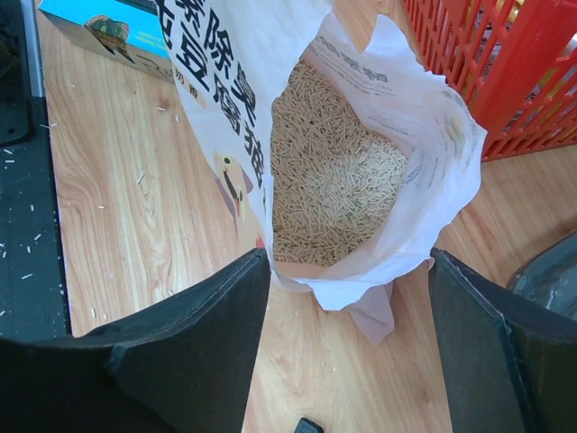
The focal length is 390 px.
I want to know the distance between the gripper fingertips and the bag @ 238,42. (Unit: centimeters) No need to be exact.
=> 9 centimeters
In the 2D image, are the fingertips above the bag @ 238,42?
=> no
